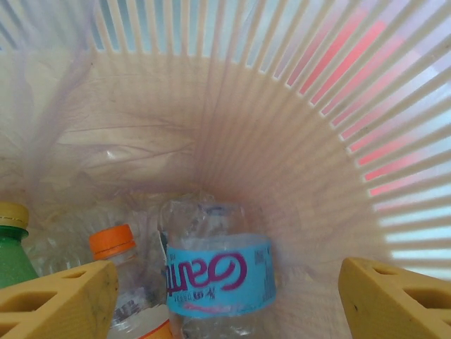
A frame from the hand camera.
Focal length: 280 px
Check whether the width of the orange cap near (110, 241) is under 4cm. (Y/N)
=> Y
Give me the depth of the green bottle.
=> Its depth is about 16.3cm.
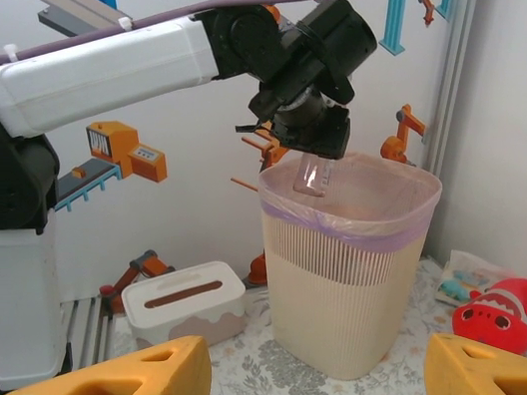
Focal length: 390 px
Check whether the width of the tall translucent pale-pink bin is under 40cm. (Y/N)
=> Y
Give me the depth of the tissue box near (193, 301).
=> Its depth is about 64.8cm.
